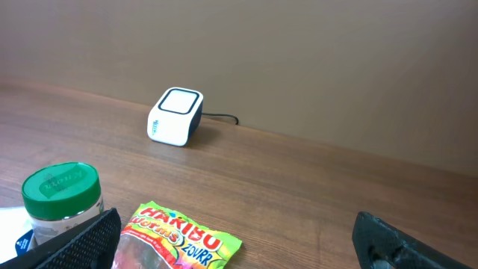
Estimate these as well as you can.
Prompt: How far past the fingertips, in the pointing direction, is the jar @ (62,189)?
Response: 11.9 centimeters

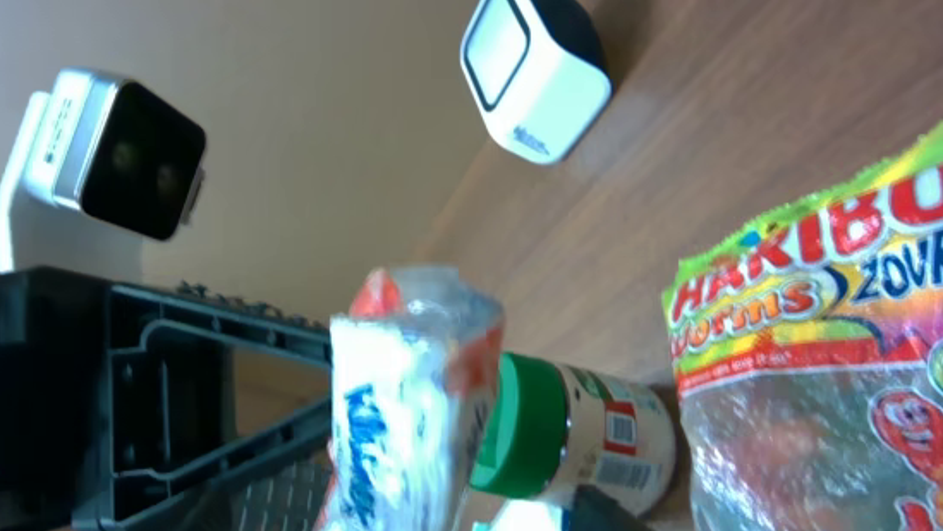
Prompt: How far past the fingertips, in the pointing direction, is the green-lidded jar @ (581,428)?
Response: 12.0 centimeters

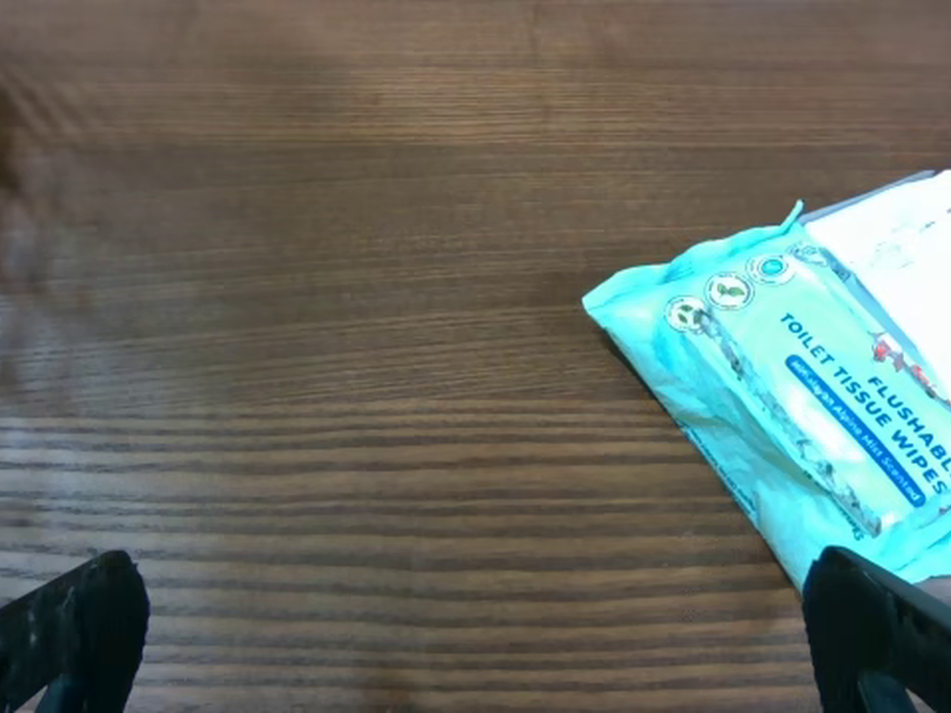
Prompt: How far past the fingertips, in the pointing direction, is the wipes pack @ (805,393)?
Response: 9.0 centimeters

